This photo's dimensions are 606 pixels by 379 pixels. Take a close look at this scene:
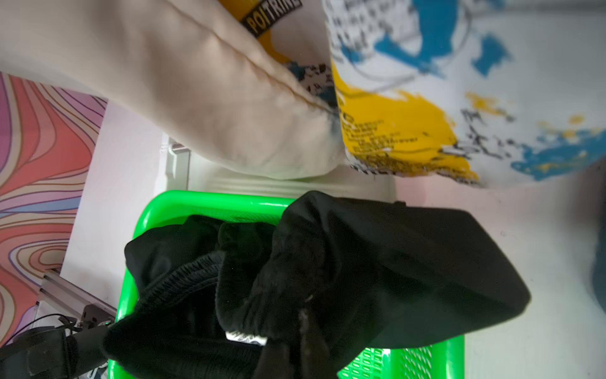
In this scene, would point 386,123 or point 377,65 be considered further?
point 386,123

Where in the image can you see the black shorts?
(360, 262)

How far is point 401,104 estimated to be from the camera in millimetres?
94

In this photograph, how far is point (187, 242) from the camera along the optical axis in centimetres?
27.1

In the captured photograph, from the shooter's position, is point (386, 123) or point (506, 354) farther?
point (506, 354)

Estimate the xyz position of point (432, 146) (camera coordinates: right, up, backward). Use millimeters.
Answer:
(75, 21, -113)

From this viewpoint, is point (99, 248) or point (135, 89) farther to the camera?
point (99, 248)

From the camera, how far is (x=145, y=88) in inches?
3.40

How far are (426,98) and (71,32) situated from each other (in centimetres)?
12.1

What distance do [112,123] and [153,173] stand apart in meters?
0.23

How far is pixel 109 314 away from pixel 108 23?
1.793 ft

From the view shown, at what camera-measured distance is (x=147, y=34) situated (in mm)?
75

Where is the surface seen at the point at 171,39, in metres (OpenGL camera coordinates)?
(-0.045, 0.052, -0.080)

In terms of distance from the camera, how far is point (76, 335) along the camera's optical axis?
1.204 feet

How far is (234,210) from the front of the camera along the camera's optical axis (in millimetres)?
256

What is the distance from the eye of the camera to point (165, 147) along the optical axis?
15.46 inches

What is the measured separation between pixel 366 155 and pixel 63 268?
2.418ft

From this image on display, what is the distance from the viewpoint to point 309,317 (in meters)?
0.08
